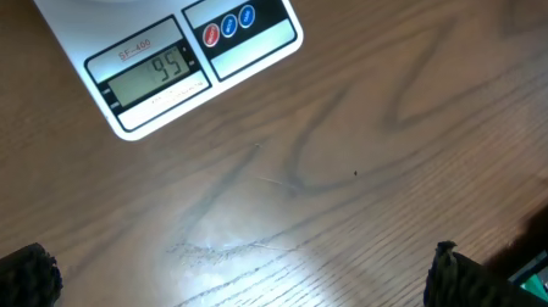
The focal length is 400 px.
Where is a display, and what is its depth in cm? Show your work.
Position in the image: (158, 72)
Edges: (115, 94), (183, 59)
Span in pixels = √((183 − 115)² + (94 − 59)²) = 76 px
True span ≈ 5.2 cm
Depth = focal length × true span ÷ span in pixels = 400 × 5.2 ÷ 76 = 27.4 cm
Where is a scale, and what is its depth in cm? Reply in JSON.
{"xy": [165, 48], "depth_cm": 26.8}
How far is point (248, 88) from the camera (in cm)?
30.0
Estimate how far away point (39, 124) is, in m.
0.272
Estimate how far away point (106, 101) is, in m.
0.262
